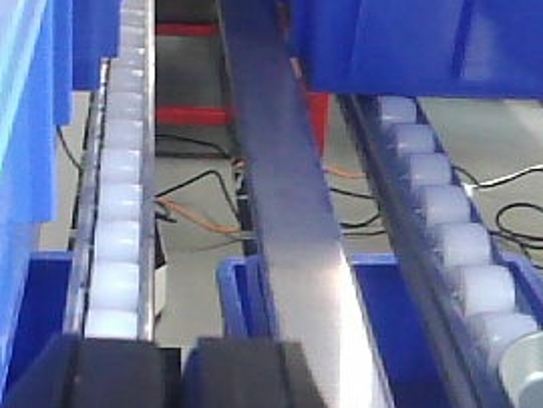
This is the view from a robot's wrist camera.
point (451,312) or point (427,173) nearer to camera
point (451,312)

For this image, determine the depth of point (139,55). (in centimetres) Just the number.
71.0

Give the 3D distance separating point (340,69) and point (429,298). (in centimetres) Just the number.
18.5

how far away is point (127,93) from point (427,173)
(in centimetres) Just the number.
20.0

